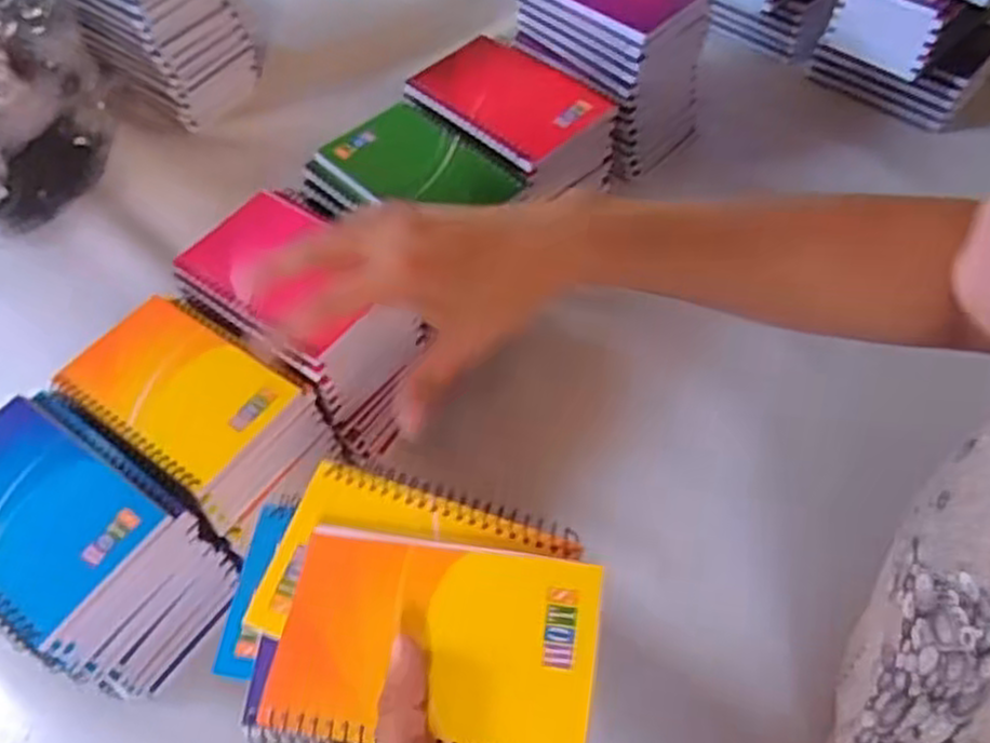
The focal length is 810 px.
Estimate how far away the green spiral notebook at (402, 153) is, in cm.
54.6
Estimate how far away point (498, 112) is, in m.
0.56
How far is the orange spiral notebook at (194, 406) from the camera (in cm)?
48.0
